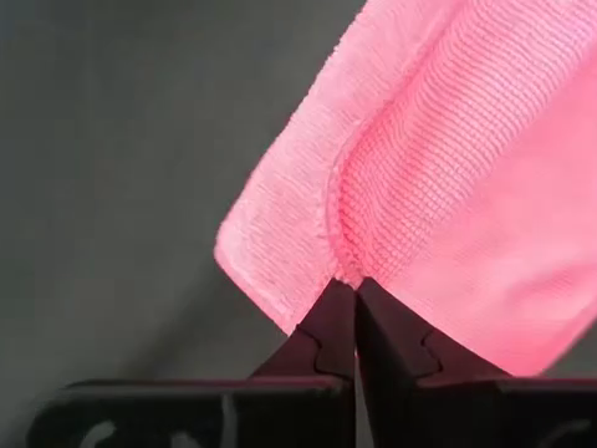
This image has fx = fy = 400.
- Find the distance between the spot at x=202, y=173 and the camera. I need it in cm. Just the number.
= 18.5
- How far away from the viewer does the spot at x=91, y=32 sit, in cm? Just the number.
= 17.8
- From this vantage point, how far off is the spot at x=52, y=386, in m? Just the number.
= 0.220
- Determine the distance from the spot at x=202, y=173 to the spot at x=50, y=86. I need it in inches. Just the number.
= 3.1
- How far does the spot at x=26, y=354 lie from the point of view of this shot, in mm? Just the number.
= 217
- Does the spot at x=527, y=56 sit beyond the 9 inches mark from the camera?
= nope
